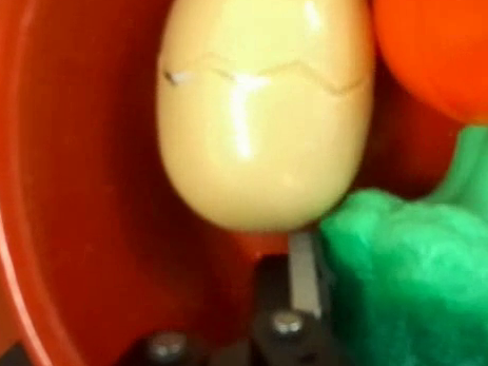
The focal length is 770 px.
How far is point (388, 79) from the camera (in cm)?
18.4
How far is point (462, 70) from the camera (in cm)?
14.8
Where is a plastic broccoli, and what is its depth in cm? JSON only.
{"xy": [446, 311], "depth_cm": 14.4}
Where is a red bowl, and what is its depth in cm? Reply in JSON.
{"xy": [6, 132], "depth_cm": 14.6}
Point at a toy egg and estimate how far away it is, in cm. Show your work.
Location: (268, 78)
Edges: (156, 73), (374, 73)
Size in pixels = 374 - 156 = 218 px
Physical size ≈ 4.3 cm
Distance from the camera = focal length * physical size / size in pixels = 770 * 4.3 / 218 = 15.2 cm
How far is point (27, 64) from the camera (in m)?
0.15
